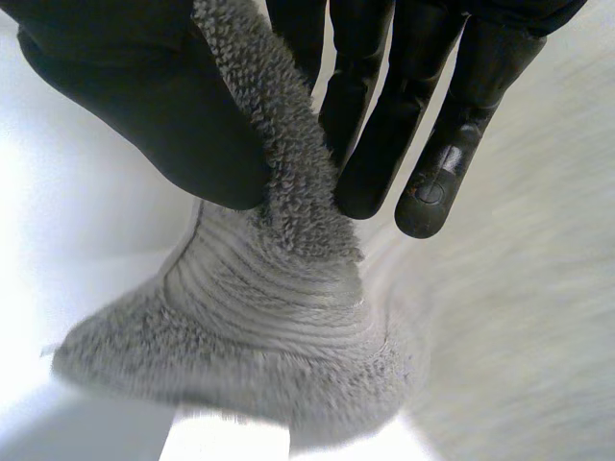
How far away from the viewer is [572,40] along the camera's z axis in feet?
1.649

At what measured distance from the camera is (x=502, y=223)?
1.803 feet

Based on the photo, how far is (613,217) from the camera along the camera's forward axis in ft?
1.643

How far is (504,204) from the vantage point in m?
0.546

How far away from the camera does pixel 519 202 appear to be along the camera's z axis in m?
0.540

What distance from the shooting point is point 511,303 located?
0.544 meters

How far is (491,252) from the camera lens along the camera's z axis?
0.556 meters
